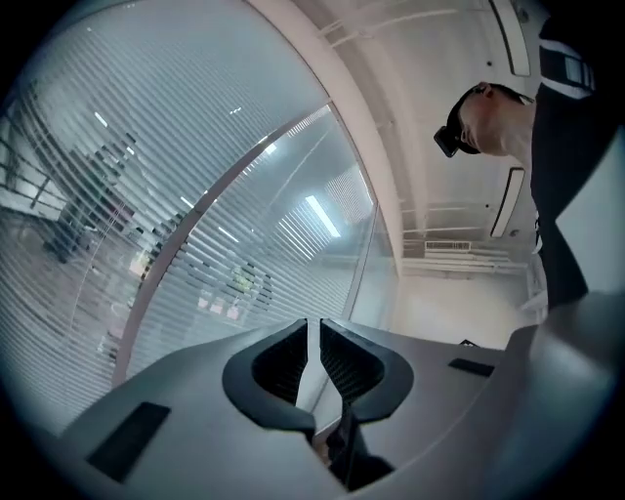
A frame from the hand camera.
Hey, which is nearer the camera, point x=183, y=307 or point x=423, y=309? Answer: Point x=183, y=307
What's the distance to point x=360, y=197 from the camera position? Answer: 1087 mm
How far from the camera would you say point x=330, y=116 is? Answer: 769 mm
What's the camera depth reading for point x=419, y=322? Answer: 2152 mm
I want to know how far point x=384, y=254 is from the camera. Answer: 1635 mm
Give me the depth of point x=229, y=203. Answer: 382 mm
